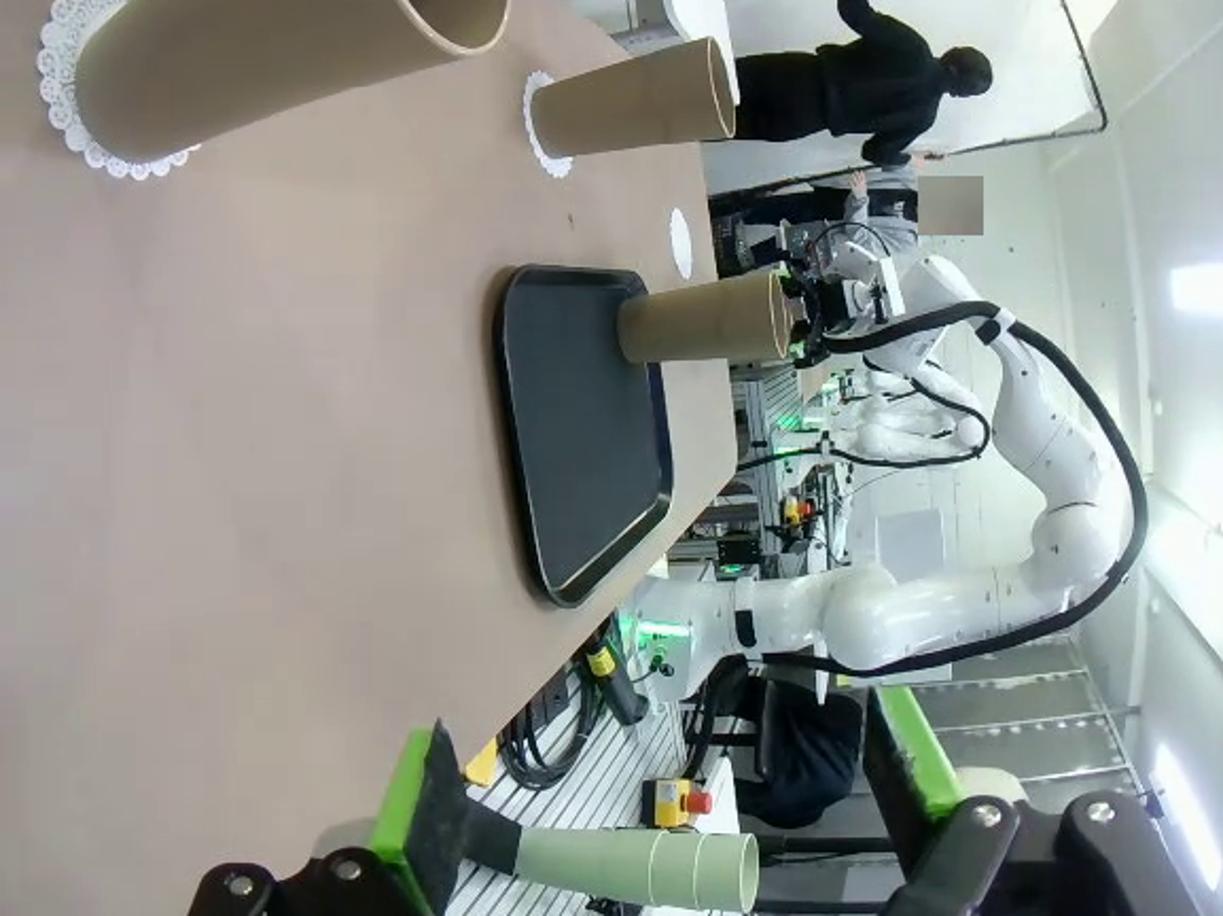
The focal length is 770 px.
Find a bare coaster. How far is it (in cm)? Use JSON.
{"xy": [679, 240], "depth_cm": 98.8}
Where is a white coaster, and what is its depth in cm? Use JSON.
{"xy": [75, 77], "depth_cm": 20.2}
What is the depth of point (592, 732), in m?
0.942
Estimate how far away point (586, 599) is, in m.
0.587
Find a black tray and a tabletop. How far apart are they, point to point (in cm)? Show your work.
Black tray: pixel (583, 448), depth ≈ 64.8 cm
Tabletop: pixel (255, 448), depth ≈ 30.5 cm
Gap in the image plane ≈ 10.8 cm
Depth gap = 64.8 - 30.5 = 34.3 cm
Straight-line distance = √(gap in the image plane² + depth gap²) = √(10.8² + 34.3²) = 36.0 cm
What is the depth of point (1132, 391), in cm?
362.4
